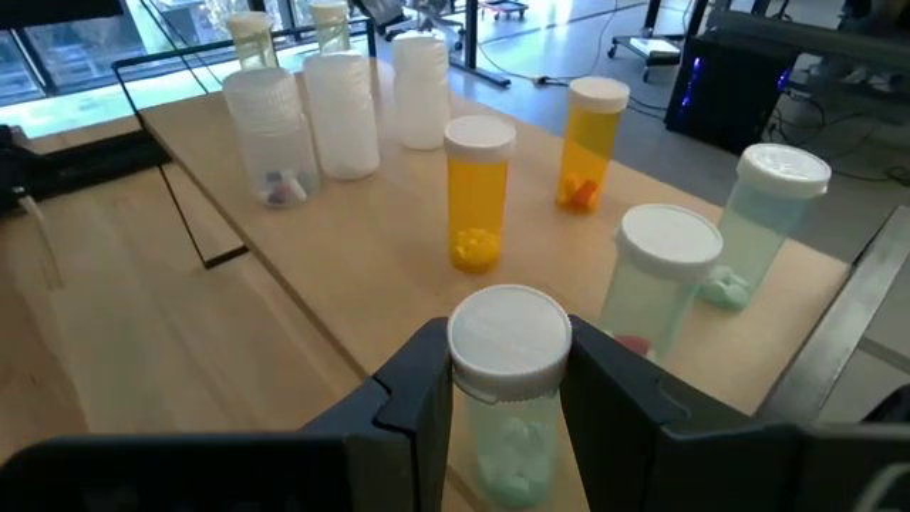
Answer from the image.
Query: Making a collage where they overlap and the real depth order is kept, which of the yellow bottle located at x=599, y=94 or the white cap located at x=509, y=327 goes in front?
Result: The white cap
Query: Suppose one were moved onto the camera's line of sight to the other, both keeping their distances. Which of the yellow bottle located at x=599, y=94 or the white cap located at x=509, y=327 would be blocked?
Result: The yellow bottle
